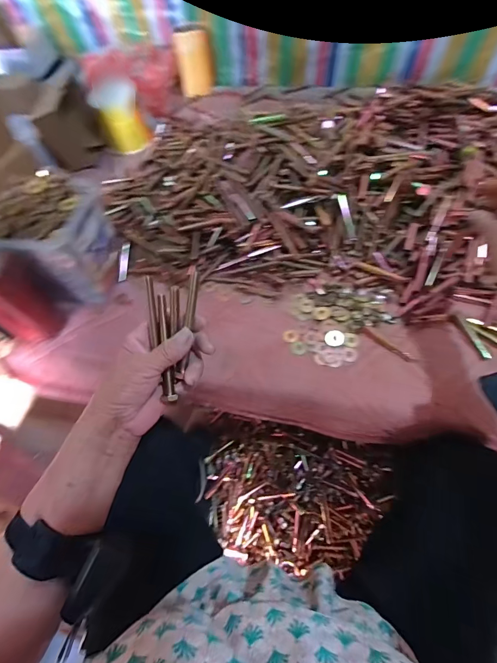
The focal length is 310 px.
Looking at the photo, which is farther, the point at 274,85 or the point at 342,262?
the point at 274,85

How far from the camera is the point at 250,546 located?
0.703 m

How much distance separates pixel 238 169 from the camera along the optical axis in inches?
22.11

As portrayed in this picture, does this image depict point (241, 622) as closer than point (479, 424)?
Yes

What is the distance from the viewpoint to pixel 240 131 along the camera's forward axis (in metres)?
0.565

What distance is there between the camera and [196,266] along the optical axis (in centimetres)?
58.3

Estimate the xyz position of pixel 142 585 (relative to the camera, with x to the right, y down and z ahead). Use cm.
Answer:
(-14.5, 34.9, 42.6)

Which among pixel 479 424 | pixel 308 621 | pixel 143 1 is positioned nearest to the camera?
pixel 308 621

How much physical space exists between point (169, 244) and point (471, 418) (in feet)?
1.844

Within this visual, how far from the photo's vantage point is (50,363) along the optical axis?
533mm

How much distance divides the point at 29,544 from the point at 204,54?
105.4 centimetres

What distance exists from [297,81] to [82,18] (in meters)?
0.583

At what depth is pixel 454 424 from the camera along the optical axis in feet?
1.408

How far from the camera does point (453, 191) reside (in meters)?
0.534

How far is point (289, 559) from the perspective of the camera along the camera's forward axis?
2.157 ft

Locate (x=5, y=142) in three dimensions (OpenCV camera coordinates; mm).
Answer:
(-422, -327, 538)

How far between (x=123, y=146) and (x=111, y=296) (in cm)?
41.1

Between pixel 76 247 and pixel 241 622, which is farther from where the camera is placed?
pixel 76 247

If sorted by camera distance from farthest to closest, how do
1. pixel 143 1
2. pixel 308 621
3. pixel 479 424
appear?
1. pixel 143 1
2. pixel 479 424
3. pixel 308 621

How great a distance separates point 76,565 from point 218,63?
1.135 metres

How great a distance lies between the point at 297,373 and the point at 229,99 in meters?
0.810

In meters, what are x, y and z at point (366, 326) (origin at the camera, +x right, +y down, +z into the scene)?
(0.189, -0.008, 0.497)

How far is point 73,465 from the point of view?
10.62 inches
